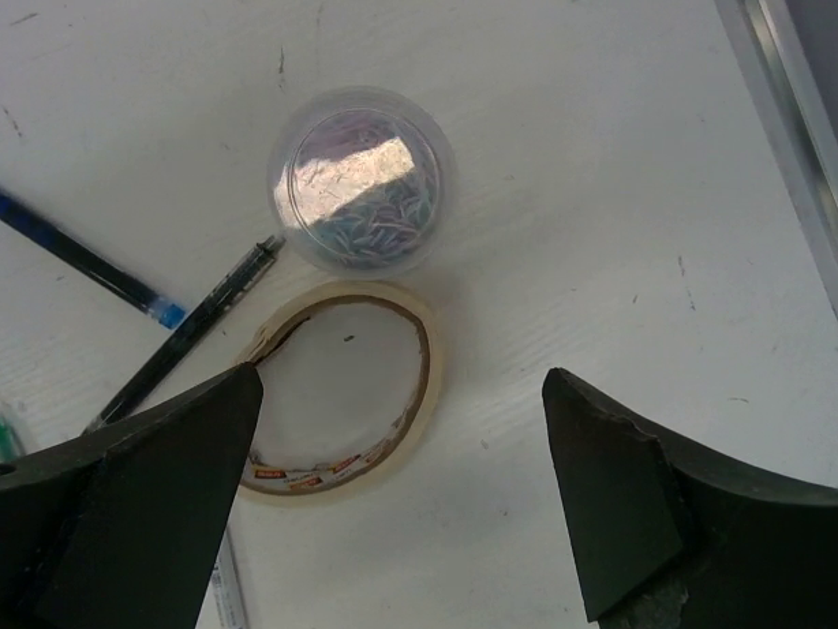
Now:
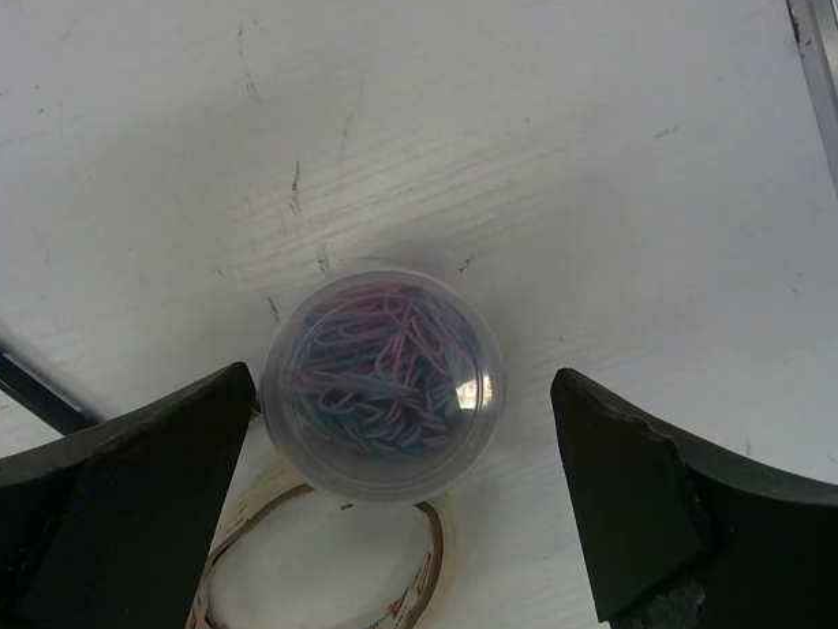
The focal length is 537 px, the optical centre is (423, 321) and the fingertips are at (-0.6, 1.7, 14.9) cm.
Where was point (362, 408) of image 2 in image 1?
[349, 217]
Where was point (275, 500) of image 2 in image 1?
[288, 323]
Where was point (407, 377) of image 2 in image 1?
[383, 193]
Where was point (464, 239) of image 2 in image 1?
[422, 99]
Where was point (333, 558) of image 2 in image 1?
[342, 382]
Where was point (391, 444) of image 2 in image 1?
[373, 248]
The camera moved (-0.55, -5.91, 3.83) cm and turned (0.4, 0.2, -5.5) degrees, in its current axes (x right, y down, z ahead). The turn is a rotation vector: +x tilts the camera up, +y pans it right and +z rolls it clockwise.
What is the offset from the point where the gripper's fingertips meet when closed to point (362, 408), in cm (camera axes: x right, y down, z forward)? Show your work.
Match in image 1: (349, 217)
Lens distortion: small
Corrected for the turn = (349, 217) rotated by (-0.4, -0.2, 5.5) degrees = (357, 214)
Disparity in y = 214 - 408 = -194 px
Pixels from centre = 214 - 321 = -107 px
Depth = (focal length × move down - pixels from centre × move ahead) / disparity = (537 × (-5.91) - (-107) × 3.83) / (-194) = (-3173.67 - (-409.81)) / (-194) = -2763.86 / (-194) = 14.2 cm
Right of the camera = (x - centre x) × depth / focal length = (362 - 423) × 14.2 / 537 = -1.6 cm
Down from the camera = (y - centre y) × depth / focal length = (408 - 321) × 14.2 / 537 = 2.3 cm
From the fingertips = (right, down, depth) - fingertips = (-1.6, 2.3, 14.2) - (-0.6, 1.7, 14.9) = (-1.0, 0.6, -0.7) cm
Is that point where the fingertips would close? yes
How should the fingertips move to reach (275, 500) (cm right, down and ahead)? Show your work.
Match in image 1: (288, 323)
Lens distortion: small
Corrected for the turn = (288, 323) rotated by (-0.4, -0.2, 5.5) degrees = (286, 314)
Disparity in y = 314 - 500 = -186 px
Pixels from centre = 314 - 321 = -7 px
Depth = (focal length × move down - pixels from centre × move ahead) / disparity = (537 × (-5.91) - (-7) × 3.83) / (-186) = (-3173.67 - (-26.81)) / (-186) = -3146.86 / (-186) = 16.9 cm
Right of the camera = (x - centre x) × depth / focal length = (275 - 423) × 16.9 / 537 = -4.7 cm
Down from the camera = (y - centre y) × depth / focal length = (500 - 321) × 16.9 / 537 = 5.6 cm
From the fingertips = (right, down, depth) - fingertips = (-4.7, 5.6, 16.9) - (-0.6, 1.7, 14.9) = (-4.1, 3.9, 2.0) cm
Is that point where the fingertips would close? no
